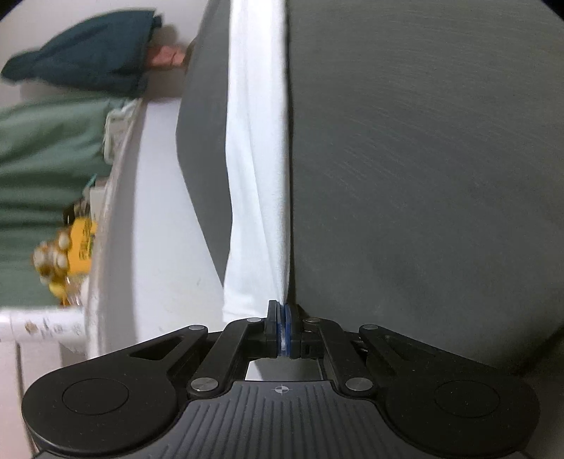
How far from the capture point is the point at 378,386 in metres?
0.06

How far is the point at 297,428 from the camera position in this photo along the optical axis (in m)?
0.05

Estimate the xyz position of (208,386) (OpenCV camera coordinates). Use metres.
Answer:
(-0.019, 0.036, 0.060)

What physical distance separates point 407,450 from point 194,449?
4.3 cm

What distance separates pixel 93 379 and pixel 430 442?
0.09 meters

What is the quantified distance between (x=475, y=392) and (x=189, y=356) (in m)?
0.09

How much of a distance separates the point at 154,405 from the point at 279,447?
0.101ft

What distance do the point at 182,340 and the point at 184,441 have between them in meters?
0.05

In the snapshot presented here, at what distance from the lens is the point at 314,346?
98mm

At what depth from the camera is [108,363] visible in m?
0.06

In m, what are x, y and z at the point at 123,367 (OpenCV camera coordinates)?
(-0.046, 0.035, 0.061)

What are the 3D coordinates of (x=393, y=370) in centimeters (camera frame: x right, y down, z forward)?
(3.2, 3.5, 6.5)

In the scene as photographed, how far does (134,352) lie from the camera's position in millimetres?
74

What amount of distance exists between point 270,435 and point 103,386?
4.6cm

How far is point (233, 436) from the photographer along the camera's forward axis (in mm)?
44

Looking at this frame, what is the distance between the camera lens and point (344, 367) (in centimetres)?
6.9

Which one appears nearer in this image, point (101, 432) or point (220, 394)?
point (101, 432)

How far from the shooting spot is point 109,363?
62 mm

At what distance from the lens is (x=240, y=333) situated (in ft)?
0.31
